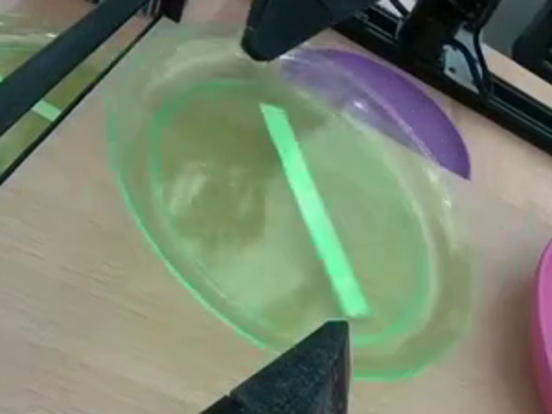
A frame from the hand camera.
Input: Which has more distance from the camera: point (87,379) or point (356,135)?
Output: Point (356,135).
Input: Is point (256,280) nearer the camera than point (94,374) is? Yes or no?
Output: No.
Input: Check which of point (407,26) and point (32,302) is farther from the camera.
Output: Point (407,26).
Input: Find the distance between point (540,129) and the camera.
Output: 25.6 inches.
